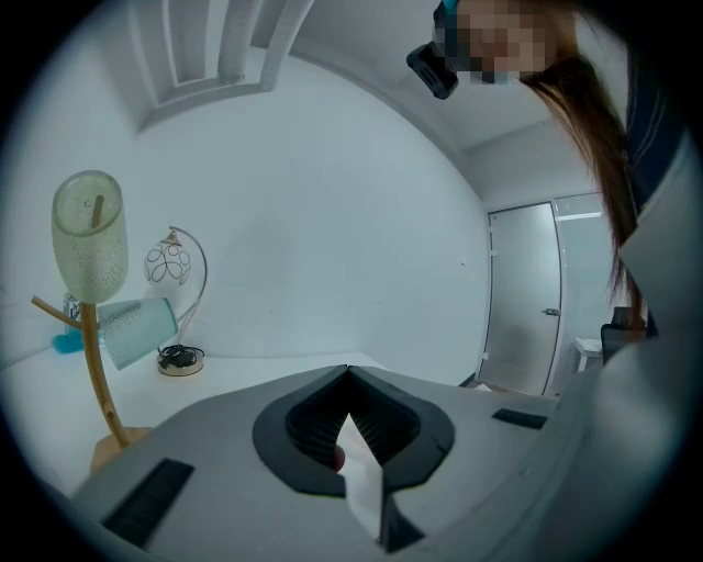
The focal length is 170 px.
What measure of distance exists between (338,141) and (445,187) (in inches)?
41.95

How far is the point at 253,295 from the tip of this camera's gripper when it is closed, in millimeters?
558

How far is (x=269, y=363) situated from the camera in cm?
51.6

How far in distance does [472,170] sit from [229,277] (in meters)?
3.315

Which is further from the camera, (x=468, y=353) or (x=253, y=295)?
(x=468, y=353)

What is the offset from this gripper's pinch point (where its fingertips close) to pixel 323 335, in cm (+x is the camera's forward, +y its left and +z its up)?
(56.8, 12.5, -18.2)

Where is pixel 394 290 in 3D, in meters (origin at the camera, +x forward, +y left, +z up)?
(0.893, -0.240, -0.058)

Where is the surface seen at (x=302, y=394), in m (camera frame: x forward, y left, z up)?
(0.068, 0.023, -0.055)

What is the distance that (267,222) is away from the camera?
56.2 cm

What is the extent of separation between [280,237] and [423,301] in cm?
91.2

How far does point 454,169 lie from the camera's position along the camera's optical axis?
1421 millimetres

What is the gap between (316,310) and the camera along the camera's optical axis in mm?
665

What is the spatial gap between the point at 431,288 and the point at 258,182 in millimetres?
1138

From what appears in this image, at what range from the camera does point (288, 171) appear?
59.2 centimetres

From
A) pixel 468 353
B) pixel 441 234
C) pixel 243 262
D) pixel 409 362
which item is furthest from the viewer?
pixel 468 353

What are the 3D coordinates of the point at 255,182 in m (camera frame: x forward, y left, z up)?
(0.529, 0.365, 0.371)

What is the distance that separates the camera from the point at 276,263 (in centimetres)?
58.2

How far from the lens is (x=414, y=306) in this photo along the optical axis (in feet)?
3.227

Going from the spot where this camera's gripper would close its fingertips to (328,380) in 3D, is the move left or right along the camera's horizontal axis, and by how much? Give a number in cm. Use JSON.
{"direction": "left", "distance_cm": 2.1}

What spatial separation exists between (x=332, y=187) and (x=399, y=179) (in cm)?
50.1

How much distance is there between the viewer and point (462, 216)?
1423 millimetres

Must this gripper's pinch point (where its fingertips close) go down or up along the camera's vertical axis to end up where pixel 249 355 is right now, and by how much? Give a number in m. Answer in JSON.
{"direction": "down", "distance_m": 0.224}

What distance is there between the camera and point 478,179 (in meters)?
1.966

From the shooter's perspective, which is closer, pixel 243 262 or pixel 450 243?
pixel 243 262

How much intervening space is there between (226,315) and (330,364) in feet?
1.362

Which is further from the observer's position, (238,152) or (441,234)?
(441,234)

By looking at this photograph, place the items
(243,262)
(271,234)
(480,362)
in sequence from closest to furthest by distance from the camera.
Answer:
(243,262) → (271,234) → (480,362)
